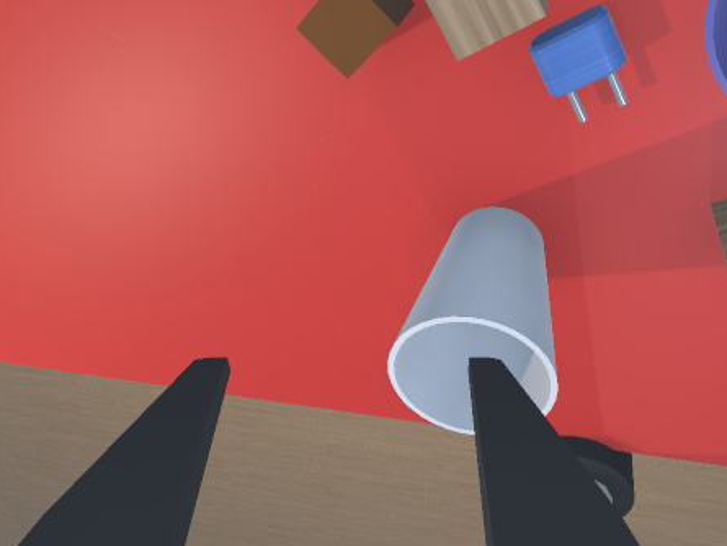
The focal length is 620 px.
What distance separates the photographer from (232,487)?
7.288ft

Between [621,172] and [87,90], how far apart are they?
0.998ft

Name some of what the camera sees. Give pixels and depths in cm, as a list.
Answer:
- cup [486, 291]: 27.2 cm
- plug [580, 56]: 26.1 cm
- block [355, 15]: 26.4 cm

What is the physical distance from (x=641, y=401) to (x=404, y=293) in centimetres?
17.4

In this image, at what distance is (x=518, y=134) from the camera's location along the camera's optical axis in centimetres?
31.3

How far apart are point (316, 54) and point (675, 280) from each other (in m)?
0.232

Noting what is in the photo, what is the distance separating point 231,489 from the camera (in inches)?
87.86

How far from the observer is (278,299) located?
43.8 cm

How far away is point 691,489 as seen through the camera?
1582 mm

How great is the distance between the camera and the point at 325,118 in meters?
0.339

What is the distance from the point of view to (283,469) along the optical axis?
2.060m

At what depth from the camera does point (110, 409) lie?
211.2 cm

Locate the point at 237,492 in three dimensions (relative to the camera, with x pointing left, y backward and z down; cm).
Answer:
(43.5, -223.4, 76.9)

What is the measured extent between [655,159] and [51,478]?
2.768 metres

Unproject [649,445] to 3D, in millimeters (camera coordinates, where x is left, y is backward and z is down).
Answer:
(-201, -425, 121)
